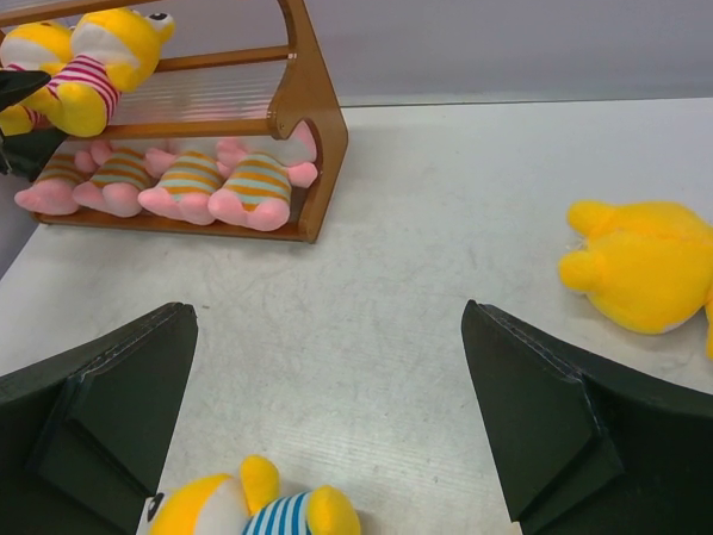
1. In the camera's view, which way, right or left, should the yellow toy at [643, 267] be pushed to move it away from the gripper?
Right
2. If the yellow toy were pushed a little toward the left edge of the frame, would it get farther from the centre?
No
